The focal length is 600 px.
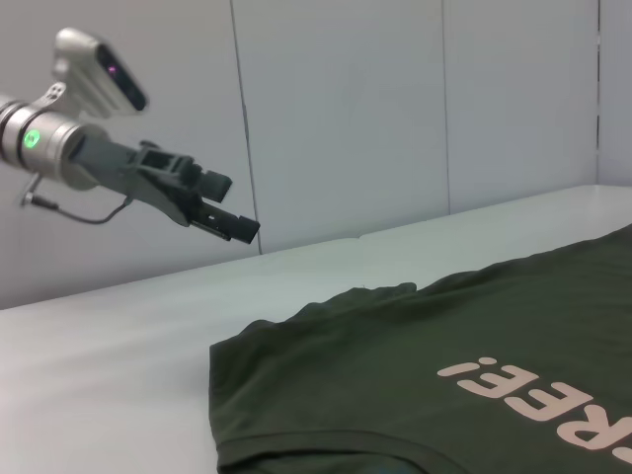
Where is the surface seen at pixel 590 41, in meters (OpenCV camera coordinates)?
(0.532, -0.390, 1.199)

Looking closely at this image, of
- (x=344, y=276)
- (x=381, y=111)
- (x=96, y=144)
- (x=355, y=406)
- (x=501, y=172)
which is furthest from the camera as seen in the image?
(x=501, y=172)

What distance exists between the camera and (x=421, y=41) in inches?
39.92

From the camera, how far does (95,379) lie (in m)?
0.51

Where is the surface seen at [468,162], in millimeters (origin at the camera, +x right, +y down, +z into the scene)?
(271, -141, 1109)

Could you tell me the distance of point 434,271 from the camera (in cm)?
74.0

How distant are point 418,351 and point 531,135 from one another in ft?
2.63

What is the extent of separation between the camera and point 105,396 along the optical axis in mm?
476

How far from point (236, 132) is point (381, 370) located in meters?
0.53

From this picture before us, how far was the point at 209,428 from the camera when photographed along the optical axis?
414 millimetres

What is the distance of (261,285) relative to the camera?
29.42 inches

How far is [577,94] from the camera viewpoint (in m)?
1.21

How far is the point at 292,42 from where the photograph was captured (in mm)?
912

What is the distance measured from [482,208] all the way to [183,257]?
55.8cm

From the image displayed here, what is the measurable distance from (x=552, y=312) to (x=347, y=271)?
0.942ft

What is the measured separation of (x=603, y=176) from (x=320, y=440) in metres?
1.09

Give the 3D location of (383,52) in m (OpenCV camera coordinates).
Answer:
(0.101, -0.304, 0.984)

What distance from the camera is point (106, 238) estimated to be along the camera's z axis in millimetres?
828

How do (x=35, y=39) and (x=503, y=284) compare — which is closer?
(x=503, y=284)

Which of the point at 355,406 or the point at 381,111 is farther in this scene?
the point at 381,111

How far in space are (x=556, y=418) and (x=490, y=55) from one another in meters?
0.85

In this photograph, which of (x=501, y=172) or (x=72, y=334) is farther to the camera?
(x=501, y=172)

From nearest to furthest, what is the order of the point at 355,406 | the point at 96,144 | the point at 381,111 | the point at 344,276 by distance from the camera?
the point at 355,406 → the point at 96,144 → the point at 344,276 → the point at 381,111
